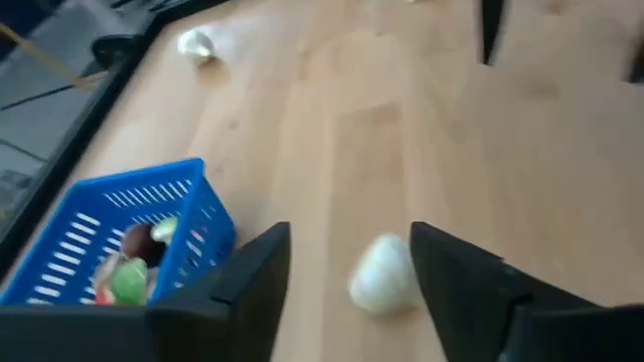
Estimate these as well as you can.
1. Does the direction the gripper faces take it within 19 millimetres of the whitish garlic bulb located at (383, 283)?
no
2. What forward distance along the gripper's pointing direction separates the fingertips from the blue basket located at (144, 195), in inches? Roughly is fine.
4
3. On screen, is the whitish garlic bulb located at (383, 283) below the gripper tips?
yes
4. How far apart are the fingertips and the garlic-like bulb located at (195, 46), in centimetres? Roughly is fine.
34
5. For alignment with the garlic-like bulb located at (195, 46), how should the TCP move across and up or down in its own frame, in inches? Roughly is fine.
6 to the left, 3 up
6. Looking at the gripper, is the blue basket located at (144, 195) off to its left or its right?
left
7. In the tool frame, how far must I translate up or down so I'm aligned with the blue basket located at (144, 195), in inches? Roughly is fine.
1 down
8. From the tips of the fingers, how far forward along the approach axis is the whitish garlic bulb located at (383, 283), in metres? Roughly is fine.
0.02
